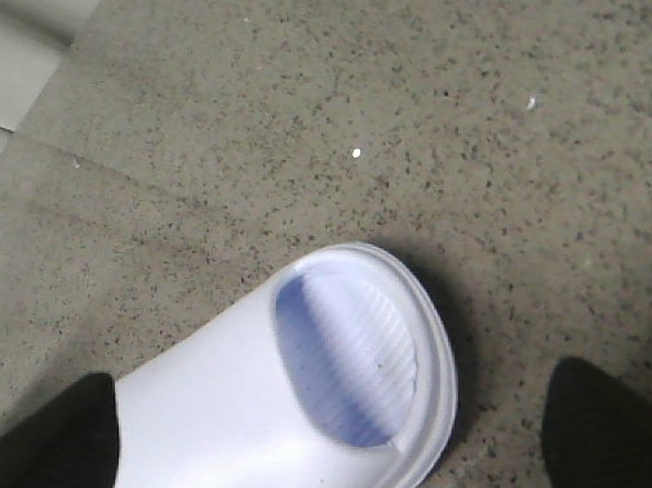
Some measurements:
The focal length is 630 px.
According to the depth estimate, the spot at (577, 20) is 21.7 centimetres from the camera.
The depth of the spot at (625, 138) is 19.4 centimetres.
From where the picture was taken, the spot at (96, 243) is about 42.1 centimetres away.
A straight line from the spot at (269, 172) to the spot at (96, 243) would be 16.8 centimetres long.
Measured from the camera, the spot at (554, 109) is 21.4 centimetres away.
